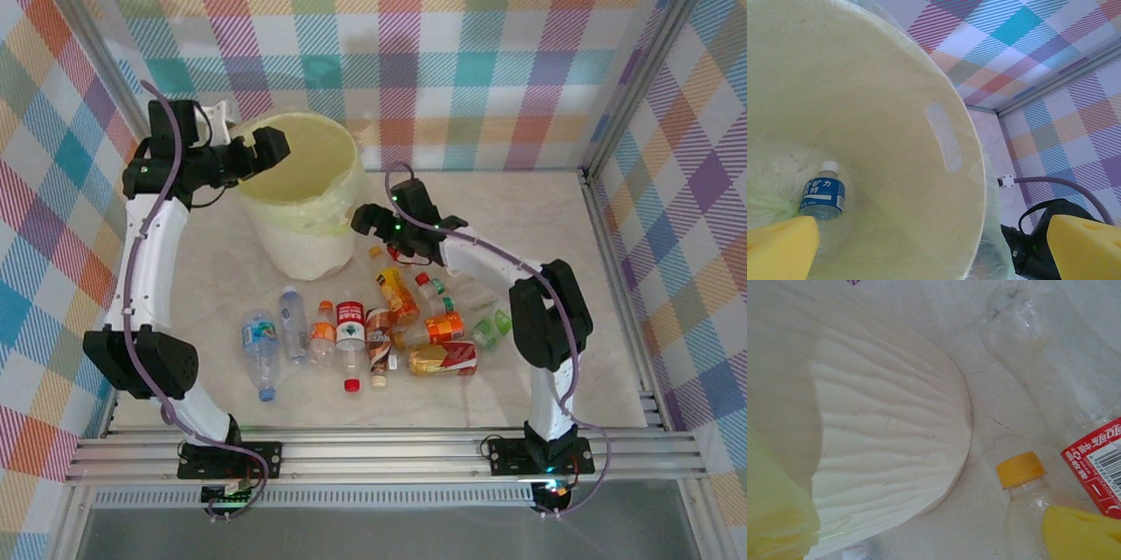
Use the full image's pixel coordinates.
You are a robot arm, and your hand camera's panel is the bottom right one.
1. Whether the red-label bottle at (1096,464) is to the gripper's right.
Yes.
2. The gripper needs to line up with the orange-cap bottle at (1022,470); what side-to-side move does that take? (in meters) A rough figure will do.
0.07 right
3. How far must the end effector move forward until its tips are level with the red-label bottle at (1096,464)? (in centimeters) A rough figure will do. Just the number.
3
